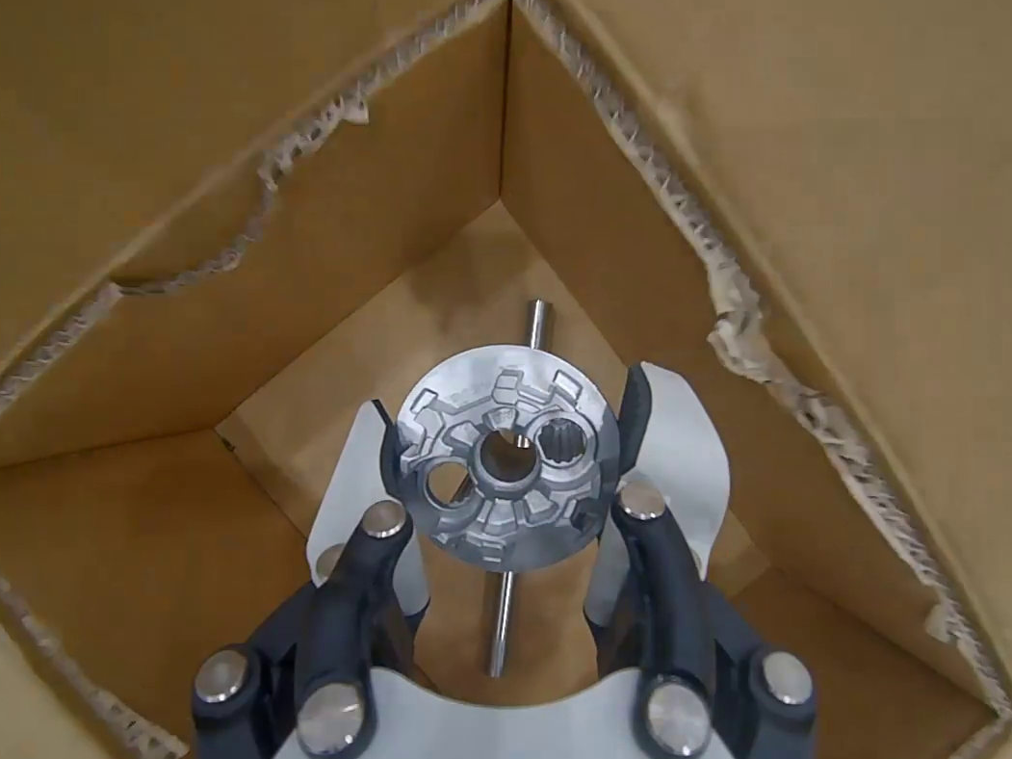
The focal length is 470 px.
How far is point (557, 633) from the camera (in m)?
0.29
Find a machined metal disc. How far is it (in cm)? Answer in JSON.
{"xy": [542, 508], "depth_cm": 12.7}
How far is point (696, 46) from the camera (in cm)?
11.3
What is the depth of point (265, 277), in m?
0.17
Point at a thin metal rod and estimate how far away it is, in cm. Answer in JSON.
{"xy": [501, 634], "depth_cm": 27.6}
